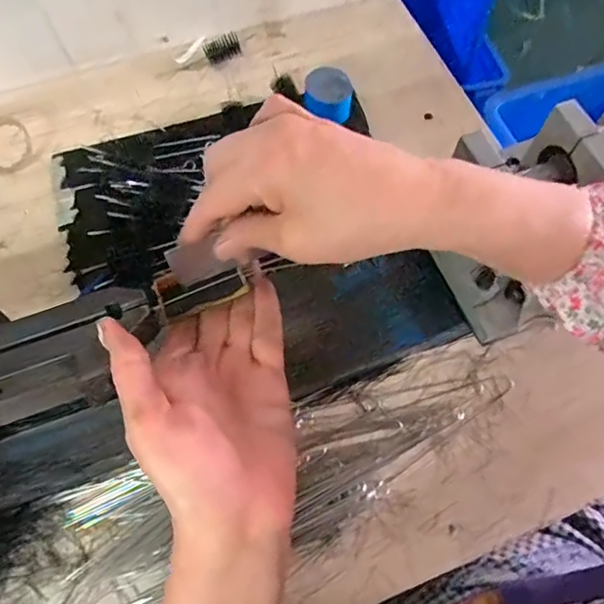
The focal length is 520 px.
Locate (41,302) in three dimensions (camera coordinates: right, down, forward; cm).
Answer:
(-23.2, 0.0, 46.6)

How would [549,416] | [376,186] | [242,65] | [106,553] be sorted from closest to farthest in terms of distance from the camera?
[376,186] → [106,553] → [549,416] → [242,65]

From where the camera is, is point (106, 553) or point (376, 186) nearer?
point (376, 186)

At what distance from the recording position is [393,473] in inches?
16.44

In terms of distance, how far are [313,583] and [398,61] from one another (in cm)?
53.9

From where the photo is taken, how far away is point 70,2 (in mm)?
528

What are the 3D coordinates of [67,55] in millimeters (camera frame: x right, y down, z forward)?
(-249, -262, 557)

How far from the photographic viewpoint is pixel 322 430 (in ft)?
1.413

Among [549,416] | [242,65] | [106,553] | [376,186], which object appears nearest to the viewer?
[376,186]

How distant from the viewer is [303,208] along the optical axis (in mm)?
242

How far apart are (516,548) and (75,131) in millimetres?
568

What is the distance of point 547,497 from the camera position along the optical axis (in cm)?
40.3

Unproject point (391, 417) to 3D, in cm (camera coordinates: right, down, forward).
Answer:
(7.5, 9.6, 43.5)

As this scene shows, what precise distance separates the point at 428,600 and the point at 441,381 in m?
0.168

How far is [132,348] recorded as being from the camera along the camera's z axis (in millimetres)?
256

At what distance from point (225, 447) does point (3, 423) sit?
0.234 m

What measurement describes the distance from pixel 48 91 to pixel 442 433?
1.752 feet

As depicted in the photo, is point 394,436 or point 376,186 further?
point 394,436

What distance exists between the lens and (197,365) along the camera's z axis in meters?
0.283

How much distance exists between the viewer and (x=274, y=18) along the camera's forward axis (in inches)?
24.00

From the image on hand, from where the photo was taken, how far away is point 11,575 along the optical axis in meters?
0.386

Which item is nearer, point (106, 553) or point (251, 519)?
point (251, 519)

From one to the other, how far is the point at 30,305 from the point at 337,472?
30.5 centimetres
